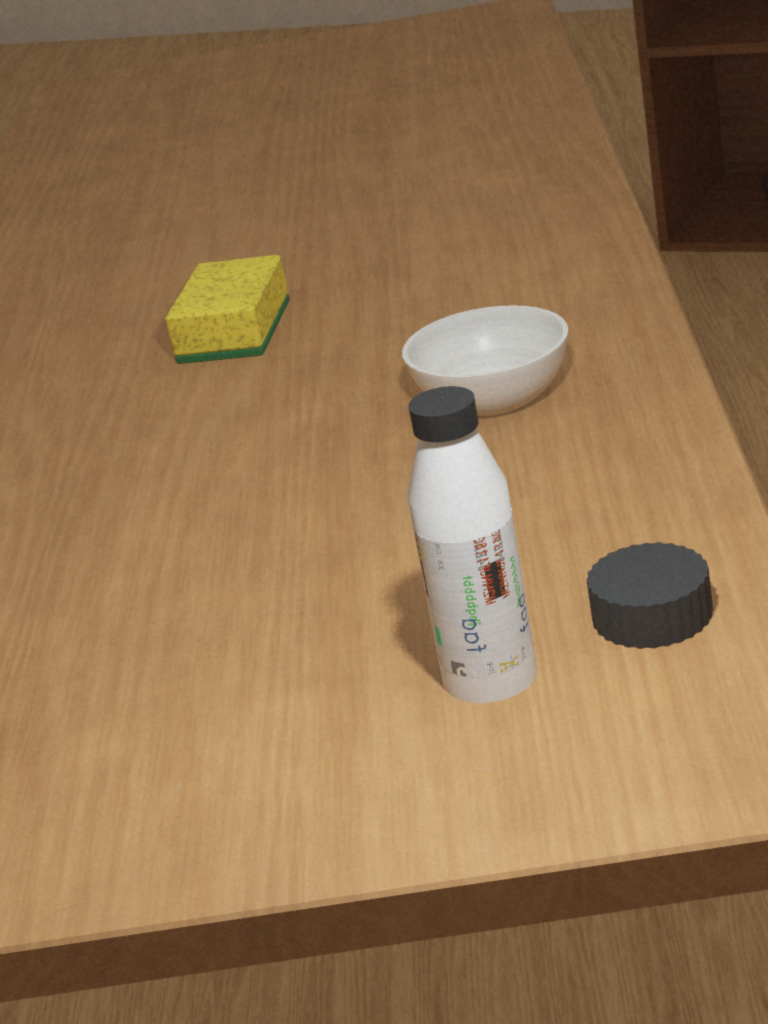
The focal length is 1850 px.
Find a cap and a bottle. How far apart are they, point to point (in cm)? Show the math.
Cap: pixel (650, 595), depth ~ 88.9 cm
Bottle: pixel (468, 552), depth ~ 83.7 cm
Offset across the image ~ 9.3 cm
Depth offset = 88.9 - 83.7 = 5.2 cm
Total distance = sqrt(offset across the image**2 + depth offset**2) = sqrt(9.3**2 + 5.2**2) = 10.7 cm
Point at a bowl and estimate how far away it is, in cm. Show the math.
Location: (490, 351)
Opposite edges: (411, 374), (565, 348)
Size in pixels = sqrt((565 - 411)**2 + (374 - 348)**2) = 156 px
True size ~ 9.6 cm
Depth = focal length * true size / size in pixels = 1850 * 9.6 / 156 = 113.8 cm
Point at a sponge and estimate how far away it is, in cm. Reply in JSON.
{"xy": [228, 310], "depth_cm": 128.1}
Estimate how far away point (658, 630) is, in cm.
88.8
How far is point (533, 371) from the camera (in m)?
1.111
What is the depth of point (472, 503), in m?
0.828
